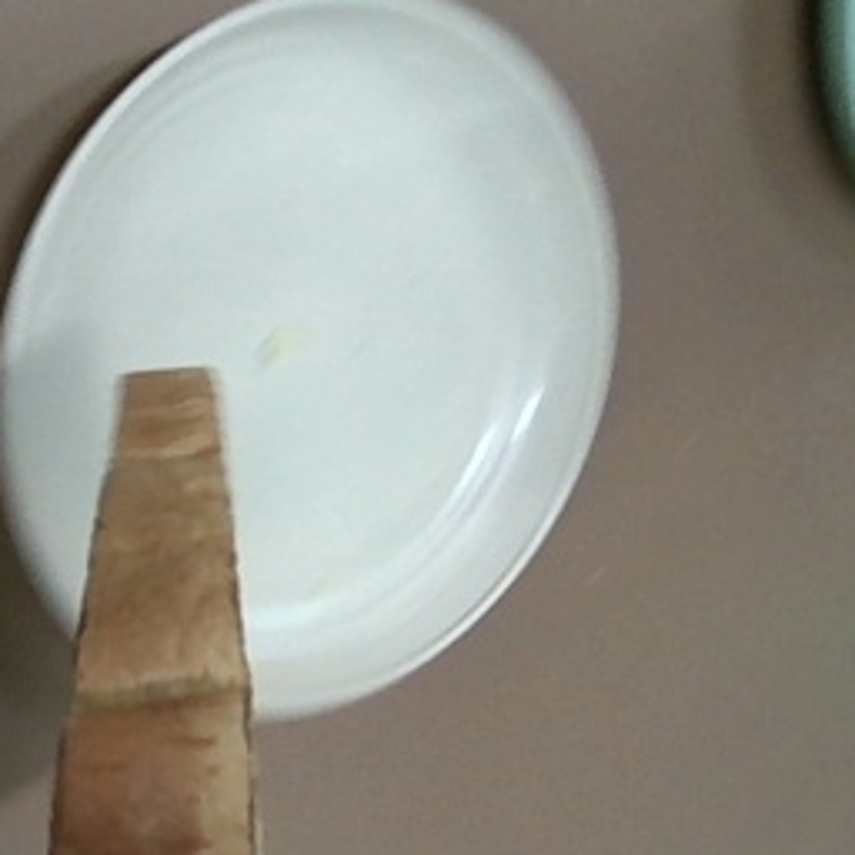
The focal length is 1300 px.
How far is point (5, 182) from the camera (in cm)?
31.3
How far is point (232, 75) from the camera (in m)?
0.324
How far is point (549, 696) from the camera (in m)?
0.477
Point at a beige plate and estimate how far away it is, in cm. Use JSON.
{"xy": [315, 325], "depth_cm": 36.1}
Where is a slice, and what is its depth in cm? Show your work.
Pixel: (155, 793)
Endpoints: (51, 828), (258, 828)
Apparent span = 258 − 51 = 207 px
Actual span ≈ 1.8 cm
Distance from the camera = focal length × actual span / apparent span = 1300 × 1.8 / 207 = 11.3 cm
